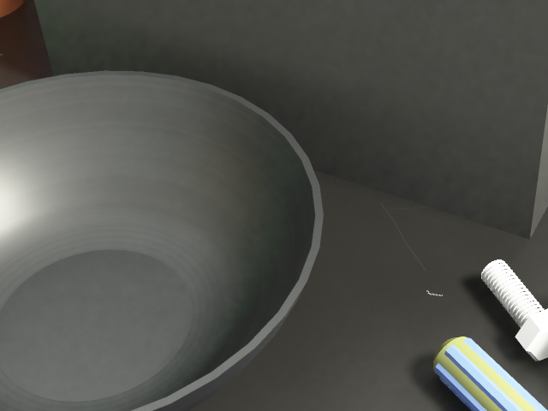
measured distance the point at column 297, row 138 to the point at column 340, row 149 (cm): 2.2
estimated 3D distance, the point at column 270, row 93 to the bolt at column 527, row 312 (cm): 15.5
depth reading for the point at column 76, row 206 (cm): 46.9
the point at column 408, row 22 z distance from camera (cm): 41.2
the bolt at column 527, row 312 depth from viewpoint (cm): 40.4
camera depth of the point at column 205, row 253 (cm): 44.9
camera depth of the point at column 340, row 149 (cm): 47.8
